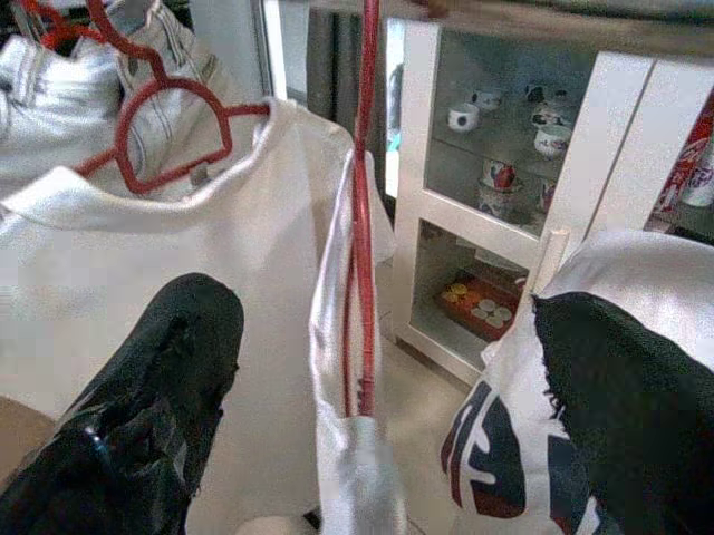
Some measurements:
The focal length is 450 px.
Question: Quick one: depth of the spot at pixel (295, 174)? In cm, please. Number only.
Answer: 36.9

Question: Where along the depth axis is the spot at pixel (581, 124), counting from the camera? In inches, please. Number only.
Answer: 22.9

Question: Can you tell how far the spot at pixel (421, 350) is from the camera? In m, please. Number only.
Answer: 1.082

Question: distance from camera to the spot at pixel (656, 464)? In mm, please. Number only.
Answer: 69

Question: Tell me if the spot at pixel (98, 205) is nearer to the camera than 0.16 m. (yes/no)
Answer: No.

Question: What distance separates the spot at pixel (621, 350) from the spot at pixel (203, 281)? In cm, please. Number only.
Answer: 8.0

